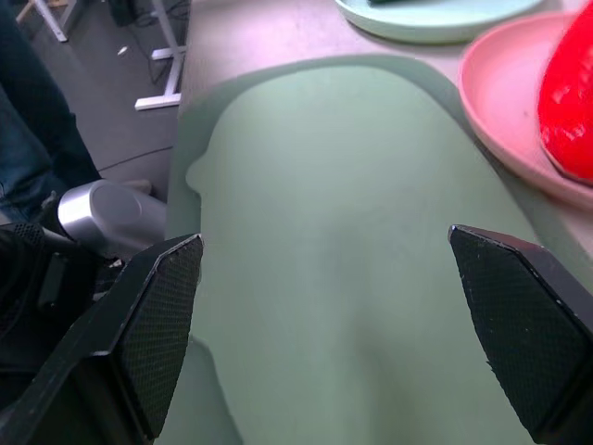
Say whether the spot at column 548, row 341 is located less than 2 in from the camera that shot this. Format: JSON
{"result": false}
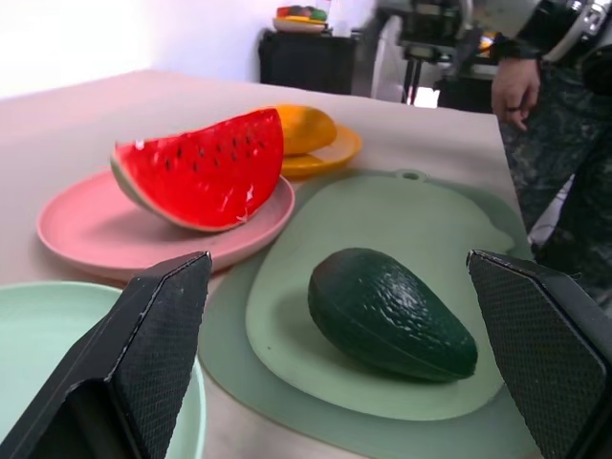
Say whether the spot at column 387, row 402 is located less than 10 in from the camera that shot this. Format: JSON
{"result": true}
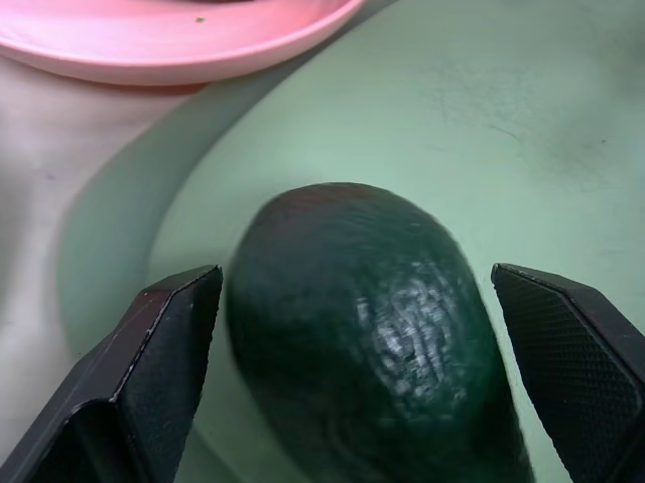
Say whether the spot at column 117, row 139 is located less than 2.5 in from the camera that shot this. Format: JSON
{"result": false}
